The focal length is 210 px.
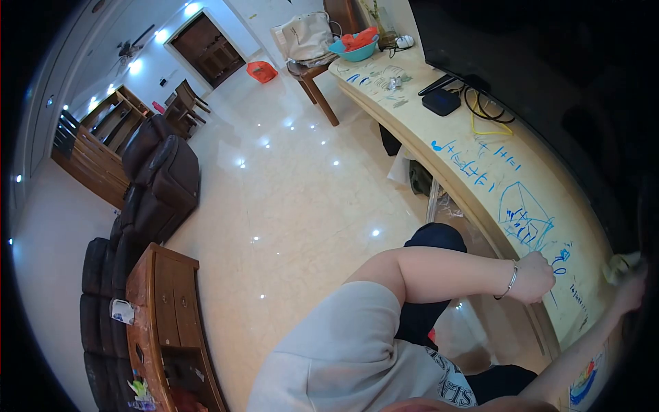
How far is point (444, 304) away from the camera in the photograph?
380mm

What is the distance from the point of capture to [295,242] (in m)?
1.078

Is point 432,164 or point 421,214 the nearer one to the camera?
point 432,164

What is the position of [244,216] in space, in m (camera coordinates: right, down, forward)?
(-0.592, 0.043, 1.342)

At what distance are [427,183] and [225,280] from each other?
4.155 ft

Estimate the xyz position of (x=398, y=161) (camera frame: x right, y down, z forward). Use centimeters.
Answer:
(30.4, -22.0, 91.1)

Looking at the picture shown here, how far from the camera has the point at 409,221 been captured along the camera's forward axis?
2.871 ft

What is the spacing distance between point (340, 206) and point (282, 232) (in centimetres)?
36.2

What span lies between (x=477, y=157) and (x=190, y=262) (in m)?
1.797

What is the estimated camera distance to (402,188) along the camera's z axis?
0.956 meters

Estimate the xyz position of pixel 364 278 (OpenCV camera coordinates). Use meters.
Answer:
(0.045, 0.094, 0.278)

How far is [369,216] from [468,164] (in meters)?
0.594

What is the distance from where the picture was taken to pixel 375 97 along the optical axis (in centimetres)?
65.4

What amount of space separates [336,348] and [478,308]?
737 millimetres

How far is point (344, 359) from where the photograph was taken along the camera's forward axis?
141mm

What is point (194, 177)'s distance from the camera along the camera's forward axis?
5.802ft

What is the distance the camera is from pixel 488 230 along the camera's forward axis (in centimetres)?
41.9

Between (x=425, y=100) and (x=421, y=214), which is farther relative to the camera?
(x=421, y=214)

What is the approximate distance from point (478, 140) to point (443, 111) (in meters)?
0.139

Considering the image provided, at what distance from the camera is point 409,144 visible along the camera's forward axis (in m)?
0.638
